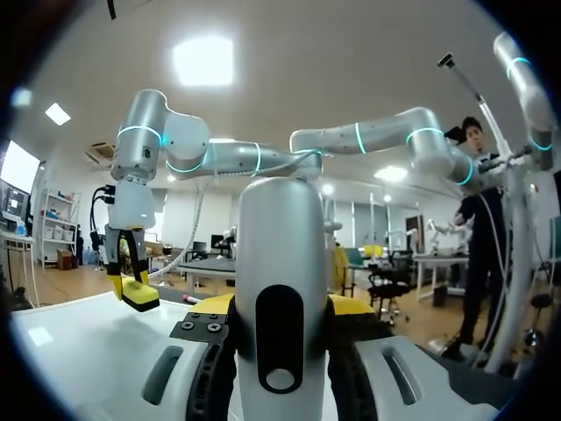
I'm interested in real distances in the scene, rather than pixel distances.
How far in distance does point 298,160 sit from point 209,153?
0.249 m

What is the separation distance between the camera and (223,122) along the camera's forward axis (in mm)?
2362

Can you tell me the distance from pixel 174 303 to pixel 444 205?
5.665m

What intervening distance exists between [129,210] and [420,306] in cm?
328.7

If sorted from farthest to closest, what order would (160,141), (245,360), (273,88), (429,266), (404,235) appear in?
(404,235) → (429,266) → (273,88) → (160,141) → (245,360)

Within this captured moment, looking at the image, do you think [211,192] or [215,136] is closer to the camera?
[215,136]

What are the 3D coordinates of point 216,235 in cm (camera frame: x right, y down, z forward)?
(-167.2, 44.7, 428.3)

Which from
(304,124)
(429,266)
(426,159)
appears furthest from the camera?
(429,266)

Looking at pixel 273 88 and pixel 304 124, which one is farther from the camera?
pixel 304 124

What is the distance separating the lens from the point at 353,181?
14.316 feet

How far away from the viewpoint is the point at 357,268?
6.158 feet

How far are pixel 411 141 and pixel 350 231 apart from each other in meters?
5.011

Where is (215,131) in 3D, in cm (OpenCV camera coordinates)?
(-109.3, -134.8, 254.4)

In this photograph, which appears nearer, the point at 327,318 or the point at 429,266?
the point at 327,318

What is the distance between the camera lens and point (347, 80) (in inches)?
61.16

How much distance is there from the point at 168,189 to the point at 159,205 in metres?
0.532

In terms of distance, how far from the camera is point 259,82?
1.675 m

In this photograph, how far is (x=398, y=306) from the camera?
7.493 ft

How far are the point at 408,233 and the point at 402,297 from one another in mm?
2221

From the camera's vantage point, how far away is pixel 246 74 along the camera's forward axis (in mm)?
1526

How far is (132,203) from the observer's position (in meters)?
0.224

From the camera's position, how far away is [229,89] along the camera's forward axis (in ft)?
5.659

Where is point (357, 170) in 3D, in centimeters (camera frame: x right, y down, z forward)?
(156.6, -100.9, 373.1)
